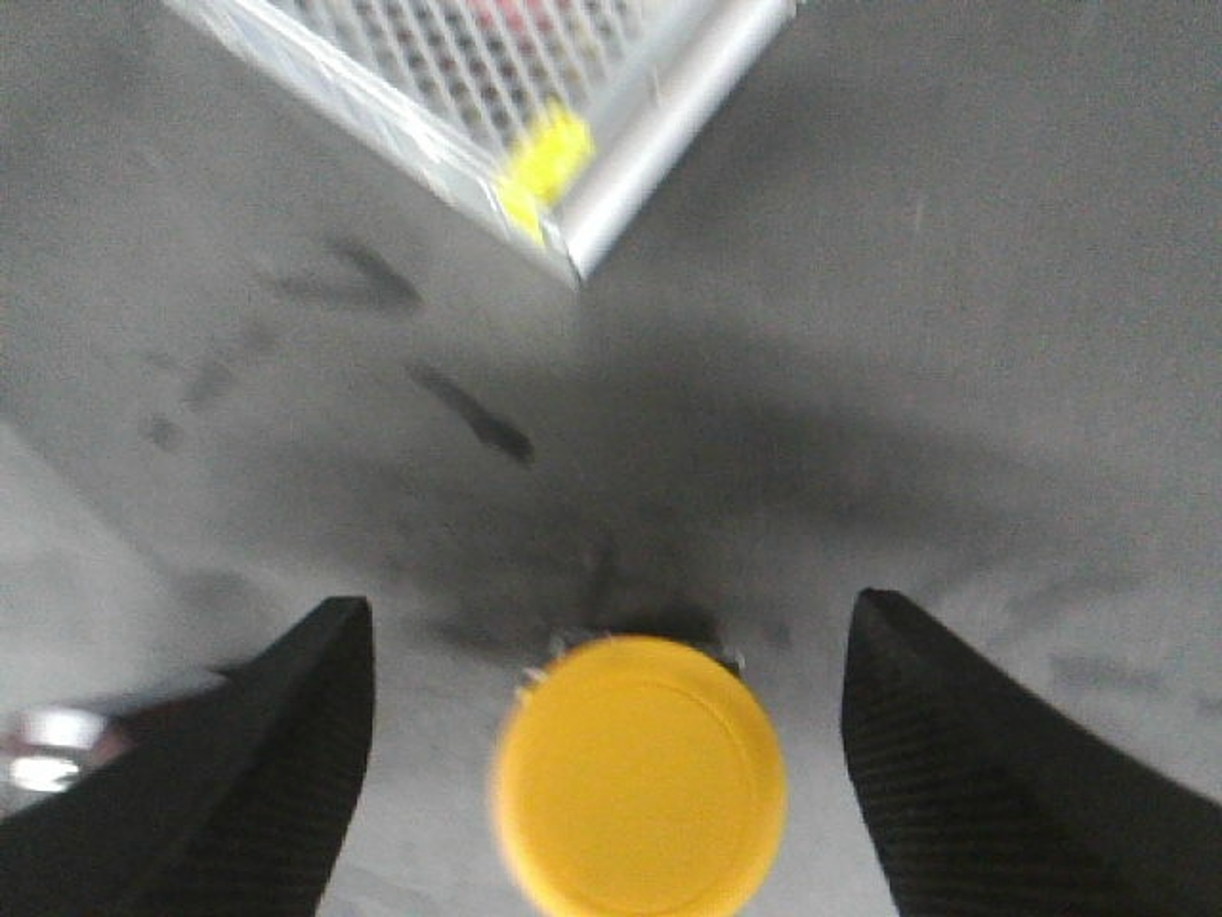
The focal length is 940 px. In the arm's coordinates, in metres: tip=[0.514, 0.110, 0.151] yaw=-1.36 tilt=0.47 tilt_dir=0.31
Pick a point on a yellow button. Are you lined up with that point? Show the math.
Yellow button: at (638, 772)
Where the gripper would land: (611, 656)
Error right in the picture ~ 0.004 m
Error up in the picture ~ -0.014 m
Picture right, in the arm's axes = (cos(yaw), sin(yaw)) = (cos(-1.36), sin(-1.36)) = (0.209, -0.978)
Picture up, in the arm's axes = (-sin(yaw), cos(yaw)) = (0.978, 0.209)
Move = error right * picture right + error up * picture up = 0.004 * (0.209, -0.978) + (-0.014) * (0.978, 0.209) = (-0.013, -0.007) m
Goal = tip + move = (0.514, 0.110) + (-0.013, -0.007) = (0.501, 0.103) m
Distance to move = sqrt((-0.013)**2 + (-0.007)**2) = 0.015 m
Lined up (within 0.02 m)? 0.015 < 0.02, so yes
